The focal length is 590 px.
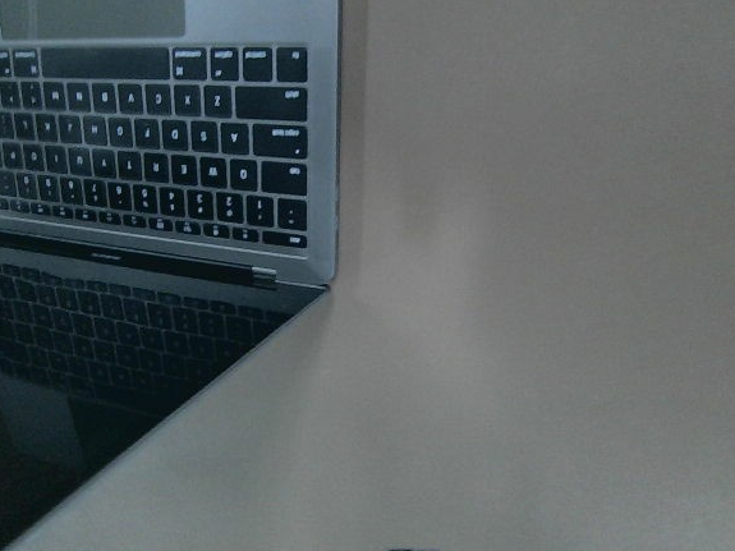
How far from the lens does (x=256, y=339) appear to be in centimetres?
25.0

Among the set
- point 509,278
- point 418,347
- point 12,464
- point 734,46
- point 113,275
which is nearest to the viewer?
point 12,464

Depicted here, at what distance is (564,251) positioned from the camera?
0.265 metres

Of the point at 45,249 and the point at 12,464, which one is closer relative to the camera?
the point at 12,464

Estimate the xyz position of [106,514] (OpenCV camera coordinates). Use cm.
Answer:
(-19.0, 17.4, 43.3)

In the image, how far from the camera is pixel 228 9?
11.32 inches

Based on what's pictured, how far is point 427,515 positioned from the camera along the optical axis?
1.075 feet

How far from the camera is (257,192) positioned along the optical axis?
1.009ft

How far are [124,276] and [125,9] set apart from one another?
14.3 centimetres

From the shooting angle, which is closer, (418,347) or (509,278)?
(509,278)

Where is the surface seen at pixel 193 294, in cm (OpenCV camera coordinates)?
(-8.8, 1.0, 29.9)

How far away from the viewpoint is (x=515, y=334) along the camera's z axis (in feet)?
0.928

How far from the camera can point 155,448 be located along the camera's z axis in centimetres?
39.6

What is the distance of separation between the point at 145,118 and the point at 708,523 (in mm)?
345

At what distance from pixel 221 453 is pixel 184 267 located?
124 mm

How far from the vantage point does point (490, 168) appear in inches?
10.53

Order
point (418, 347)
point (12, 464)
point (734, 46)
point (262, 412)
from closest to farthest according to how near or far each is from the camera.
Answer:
point (12, 464), point (734, 46), point (418, 347), point (262, 412)

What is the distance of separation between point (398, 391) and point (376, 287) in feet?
0.190

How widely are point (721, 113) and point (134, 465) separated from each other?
39.8 cm

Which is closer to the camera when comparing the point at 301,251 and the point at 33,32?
the point at 301,251

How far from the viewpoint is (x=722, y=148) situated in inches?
9.13

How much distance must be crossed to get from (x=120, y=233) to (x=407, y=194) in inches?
7.03

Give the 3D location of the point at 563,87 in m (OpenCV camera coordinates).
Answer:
(0.082, -0.079, 0.248)
